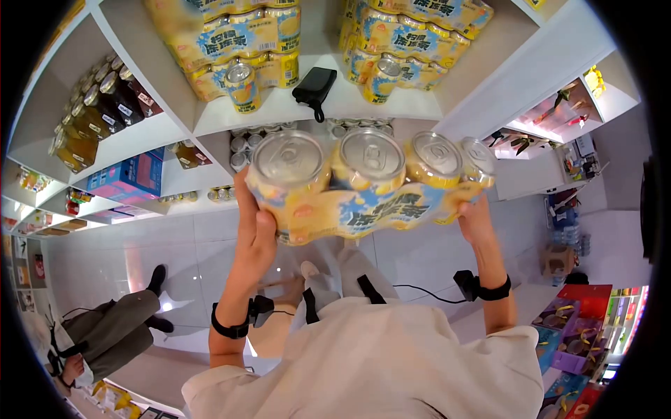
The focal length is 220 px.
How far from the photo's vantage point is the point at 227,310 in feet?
0.778

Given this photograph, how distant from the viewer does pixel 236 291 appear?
8.59 inches

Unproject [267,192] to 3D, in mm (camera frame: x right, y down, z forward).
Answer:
(-43, -12, 145)

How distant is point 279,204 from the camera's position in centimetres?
14.8

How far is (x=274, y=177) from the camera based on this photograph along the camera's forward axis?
0.143 metres

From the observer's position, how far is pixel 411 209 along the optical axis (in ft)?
0.666

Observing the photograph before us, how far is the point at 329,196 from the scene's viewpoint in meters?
0.160

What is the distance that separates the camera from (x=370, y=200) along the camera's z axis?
0.165m

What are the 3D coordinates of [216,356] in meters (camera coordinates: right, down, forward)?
(-0.194, 0.248, 0.265)

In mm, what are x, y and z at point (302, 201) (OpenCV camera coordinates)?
(-19, -7, 152)

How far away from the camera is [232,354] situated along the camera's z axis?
0.918ft

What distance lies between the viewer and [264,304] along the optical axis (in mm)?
304

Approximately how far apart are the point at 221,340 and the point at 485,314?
466mm
